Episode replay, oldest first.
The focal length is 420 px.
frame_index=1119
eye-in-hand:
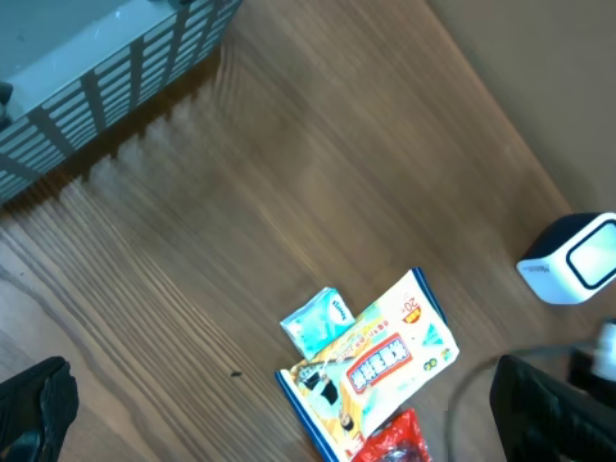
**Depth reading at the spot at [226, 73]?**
~48.3cm

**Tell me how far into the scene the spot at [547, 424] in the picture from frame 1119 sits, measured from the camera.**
~7.8cm

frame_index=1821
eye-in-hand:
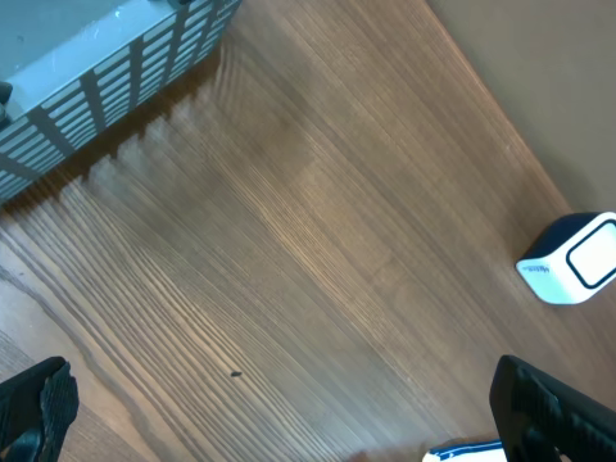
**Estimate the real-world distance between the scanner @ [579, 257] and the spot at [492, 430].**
~26.6cm

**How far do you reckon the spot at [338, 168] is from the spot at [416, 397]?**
~31.5cm

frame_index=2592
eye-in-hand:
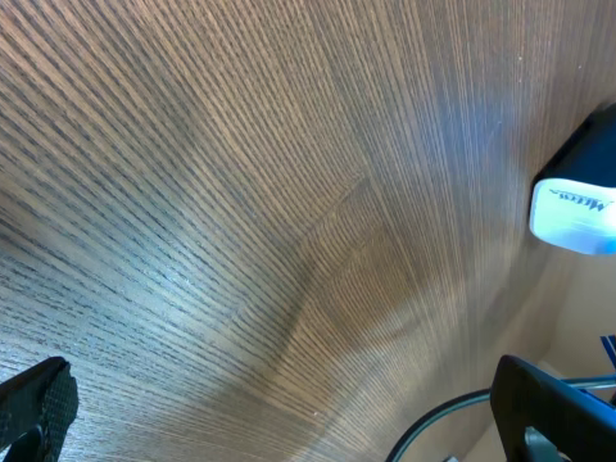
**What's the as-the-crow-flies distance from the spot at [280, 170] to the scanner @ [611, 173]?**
~25.6cm

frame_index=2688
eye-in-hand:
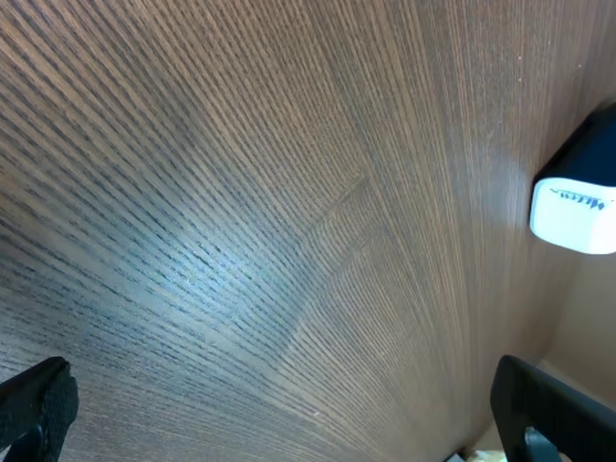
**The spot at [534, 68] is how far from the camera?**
~23.4cm

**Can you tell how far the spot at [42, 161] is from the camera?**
~9.1cm

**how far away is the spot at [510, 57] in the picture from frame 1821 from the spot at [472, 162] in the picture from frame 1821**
~14.6cm

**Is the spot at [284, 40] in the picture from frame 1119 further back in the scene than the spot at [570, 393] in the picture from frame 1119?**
yes

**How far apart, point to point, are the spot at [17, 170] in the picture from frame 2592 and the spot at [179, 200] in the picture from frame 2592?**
~4.2cm

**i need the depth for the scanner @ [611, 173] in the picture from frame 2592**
~28.6cm

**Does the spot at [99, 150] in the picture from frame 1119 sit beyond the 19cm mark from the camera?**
yes

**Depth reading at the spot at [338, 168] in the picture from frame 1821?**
~52.6cm

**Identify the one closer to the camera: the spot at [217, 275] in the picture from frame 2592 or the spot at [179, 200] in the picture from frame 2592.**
the spot at [179, 200] in the picture from frame 2592

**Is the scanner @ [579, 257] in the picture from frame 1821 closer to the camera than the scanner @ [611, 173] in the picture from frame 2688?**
no

